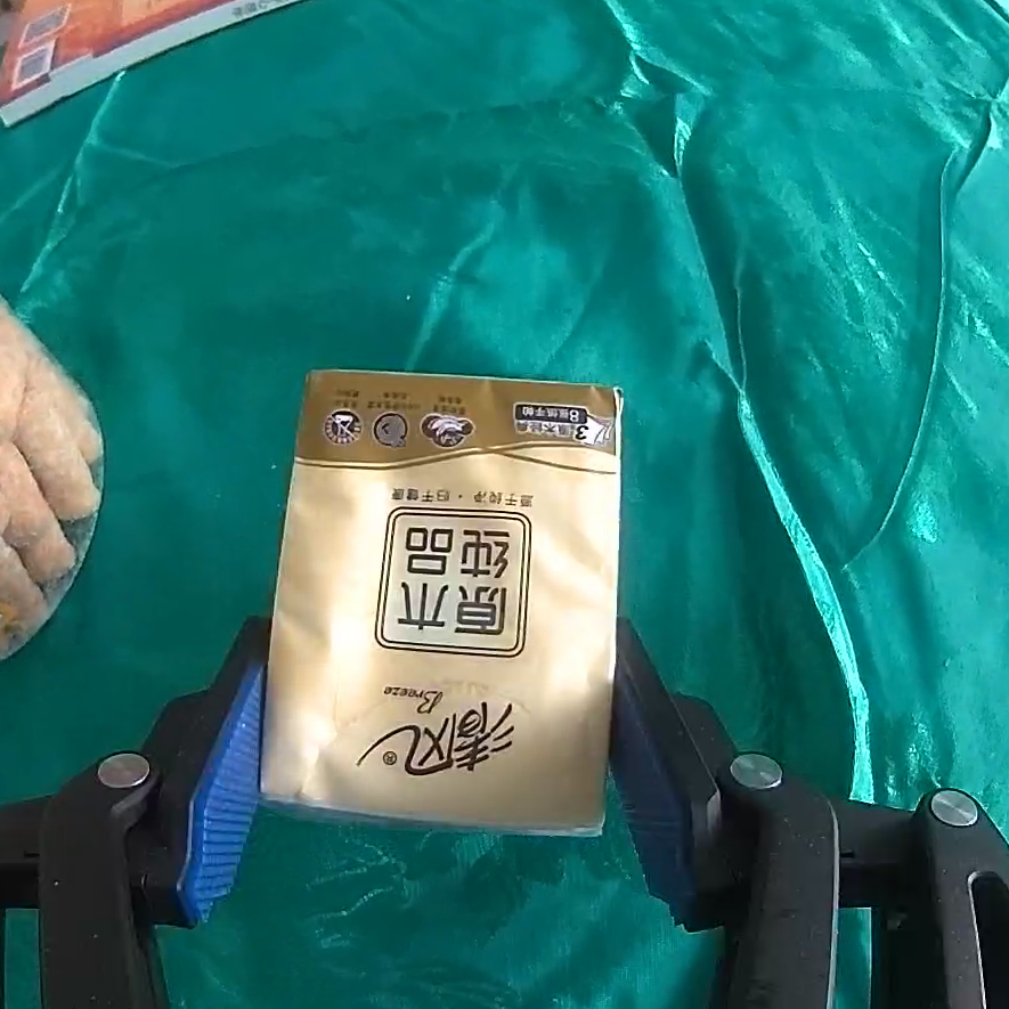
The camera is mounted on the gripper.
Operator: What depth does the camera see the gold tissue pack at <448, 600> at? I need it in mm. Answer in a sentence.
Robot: The camera is separated from the gold tissue pack at <448, 600> by 104 mm.
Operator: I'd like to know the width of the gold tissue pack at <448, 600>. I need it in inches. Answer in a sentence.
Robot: The true width of the gold tissue pack at <448, 600> is 2.0 in.
